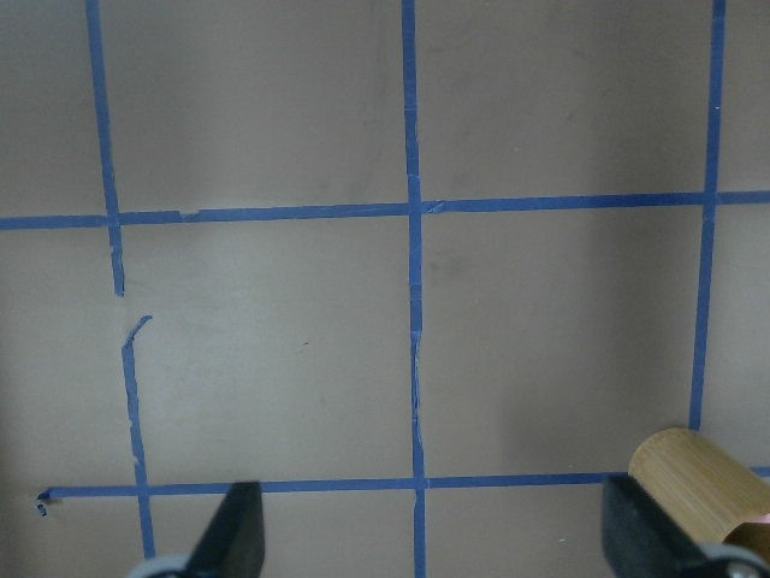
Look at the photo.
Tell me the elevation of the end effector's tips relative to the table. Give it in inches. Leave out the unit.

12.0

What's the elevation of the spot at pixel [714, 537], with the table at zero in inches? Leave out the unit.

4.8

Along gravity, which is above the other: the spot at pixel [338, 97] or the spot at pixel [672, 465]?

spot at pixel [672, 465]

